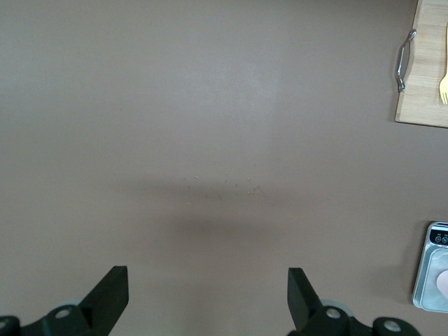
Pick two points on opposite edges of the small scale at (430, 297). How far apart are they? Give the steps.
Physical size ~ 18.8 cm
Edge pixels: (430, 225), (430, 311)
Size in pixels = 311 - 225 = 86 px
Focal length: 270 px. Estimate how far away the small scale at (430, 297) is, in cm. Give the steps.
Distance from the camera = focal length * physical size / size in pixels = 270 * 18.8 / 86 = 59.0 cm
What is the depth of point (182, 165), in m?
0.58
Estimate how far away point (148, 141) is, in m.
0.57
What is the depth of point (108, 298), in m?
0.13
